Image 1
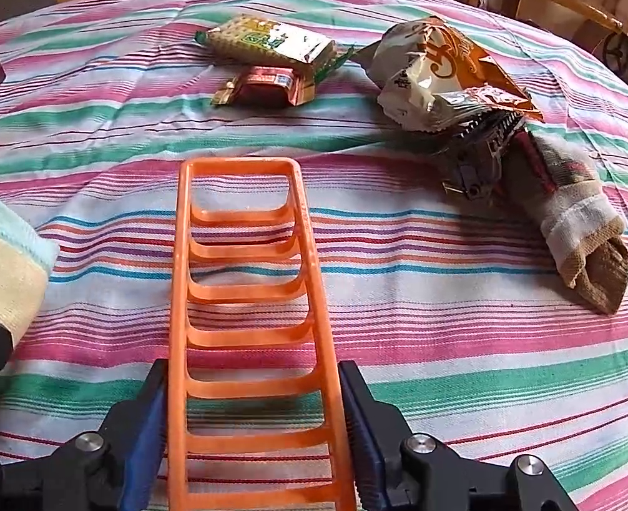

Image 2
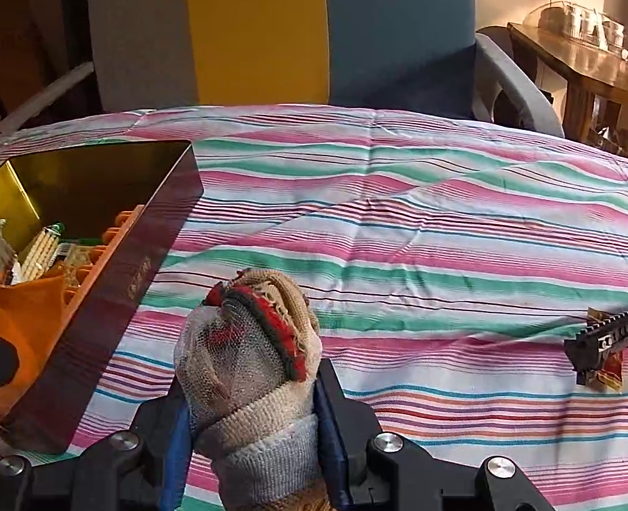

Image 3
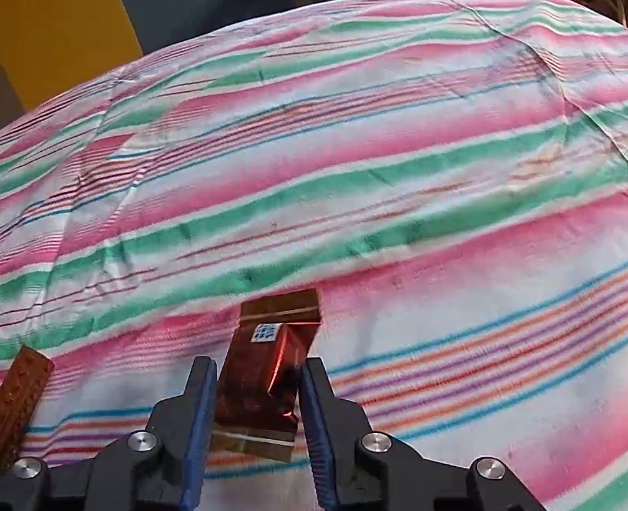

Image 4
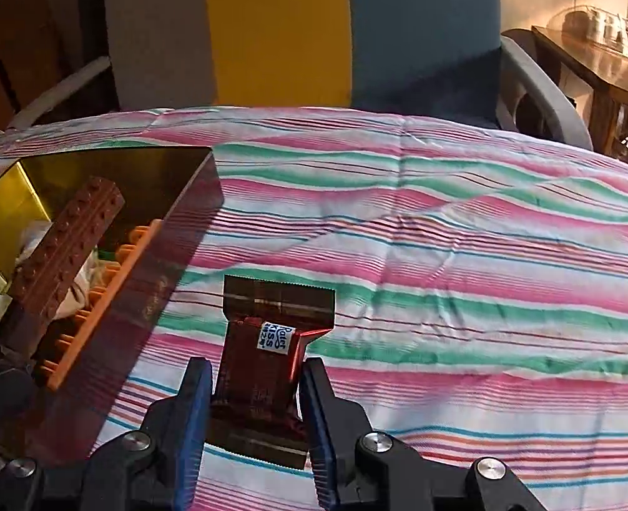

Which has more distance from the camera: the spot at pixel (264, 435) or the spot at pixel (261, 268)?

spot at pixel (261, 268)

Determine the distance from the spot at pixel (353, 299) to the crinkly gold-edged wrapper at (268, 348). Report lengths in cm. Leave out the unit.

15.0

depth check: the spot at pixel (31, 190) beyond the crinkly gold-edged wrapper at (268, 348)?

yes

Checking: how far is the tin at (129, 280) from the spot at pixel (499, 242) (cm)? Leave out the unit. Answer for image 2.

28.8

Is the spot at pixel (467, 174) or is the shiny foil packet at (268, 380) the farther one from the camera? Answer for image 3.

spot at pixel (467, 174)

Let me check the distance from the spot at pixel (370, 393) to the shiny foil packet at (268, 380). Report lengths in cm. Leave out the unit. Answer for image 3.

3.8

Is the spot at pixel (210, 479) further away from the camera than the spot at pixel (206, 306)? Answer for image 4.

no

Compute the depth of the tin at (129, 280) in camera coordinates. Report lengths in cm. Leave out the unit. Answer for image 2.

23.9

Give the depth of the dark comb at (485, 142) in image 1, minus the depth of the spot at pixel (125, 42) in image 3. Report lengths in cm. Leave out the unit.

-57.4

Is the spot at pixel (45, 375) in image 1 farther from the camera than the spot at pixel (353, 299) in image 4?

no

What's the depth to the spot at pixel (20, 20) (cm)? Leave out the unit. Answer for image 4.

96.5

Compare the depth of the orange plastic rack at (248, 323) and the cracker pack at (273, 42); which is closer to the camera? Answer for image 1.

orange plastic rack

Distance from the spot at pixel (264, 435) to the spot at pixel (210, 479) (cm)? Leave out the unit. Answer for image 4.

9.5

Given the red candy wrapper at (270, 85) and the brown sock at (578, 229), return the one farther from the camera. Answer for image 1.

red candy wrapper

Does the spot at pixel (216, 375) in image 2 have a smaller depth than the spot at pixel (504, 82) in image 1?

yes

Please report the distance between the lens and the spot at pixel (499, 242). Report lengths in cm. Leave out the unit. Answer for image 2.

29.7

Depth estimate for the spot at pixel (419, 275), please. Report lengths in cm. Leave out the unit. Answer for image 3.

15.3

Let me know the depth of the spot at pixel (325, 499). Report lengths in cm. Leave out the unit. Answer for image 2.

9.0

